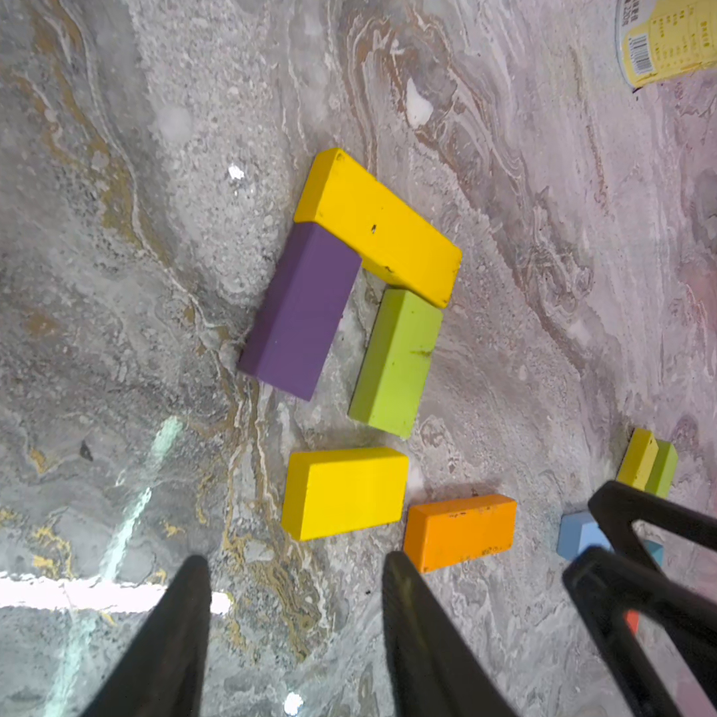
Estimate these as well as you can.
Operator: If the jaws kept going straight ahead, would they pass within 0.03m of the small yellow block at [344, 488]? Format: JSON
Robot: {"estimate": false}
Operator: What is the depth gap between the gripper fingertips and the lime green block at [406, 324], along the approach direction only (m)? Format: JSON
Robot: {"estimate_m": 0.121}
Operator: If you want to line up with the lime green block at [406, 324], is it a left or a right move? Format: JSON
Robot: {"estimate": "right"}
